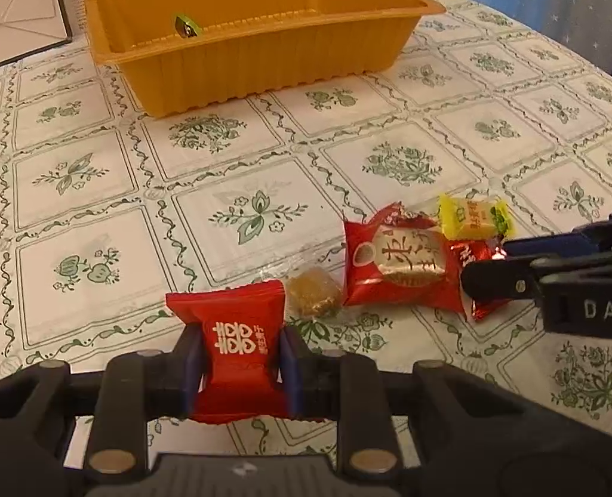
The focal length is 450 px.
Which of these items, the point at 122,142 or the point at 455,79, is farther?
the point at 455,79

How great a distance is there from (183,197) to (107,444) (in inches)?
8.33

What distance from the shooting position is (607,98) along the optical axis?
0.382 metres

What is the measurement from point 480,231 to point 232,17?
347mm

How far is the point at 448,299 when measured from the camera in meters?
0.203

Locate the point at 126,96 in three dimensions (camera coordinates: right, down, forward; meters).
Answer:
(-0.145, -0.125, 0.330)

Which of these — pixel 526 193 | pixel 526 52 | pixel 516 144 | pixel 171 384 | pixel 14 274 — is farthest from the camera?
pixel 526 52

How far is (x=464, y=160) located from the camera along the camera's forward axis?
0.293 metres

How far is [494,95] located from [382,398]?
0.358 m

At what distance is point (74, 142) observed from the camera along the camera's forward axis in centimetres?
28.8

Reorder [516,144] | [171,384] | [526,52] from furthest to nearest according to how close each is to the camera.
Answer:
1. [526,52]
2. [516,144]
3. [171,384]

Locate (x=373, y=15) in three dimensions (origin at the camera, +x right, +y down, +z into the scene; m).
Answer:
(0.054, -0.167, 0.290)

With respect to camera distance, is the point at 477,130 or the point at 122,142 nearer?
the point at 122,142

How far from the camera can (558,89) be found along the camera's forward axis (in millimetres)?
383

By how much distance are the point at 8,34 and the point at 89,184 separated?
11.26 inches

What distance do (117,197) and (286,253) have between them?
11.3 cm

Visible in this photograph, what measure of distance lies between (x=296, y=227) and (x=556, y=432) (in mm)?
195

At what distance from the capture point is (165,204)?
0.254 metres

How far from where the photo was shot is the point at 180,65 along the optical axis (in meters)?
0.269

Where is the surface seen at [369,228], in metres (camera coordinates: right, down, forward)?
(0.030, -0.009, 0.210)

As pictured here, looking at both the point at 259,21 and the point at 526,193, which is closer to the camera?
the point at 526,193

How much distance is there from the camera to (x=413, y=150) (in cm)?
29.8

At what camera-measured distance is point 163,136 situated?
29.5 cm
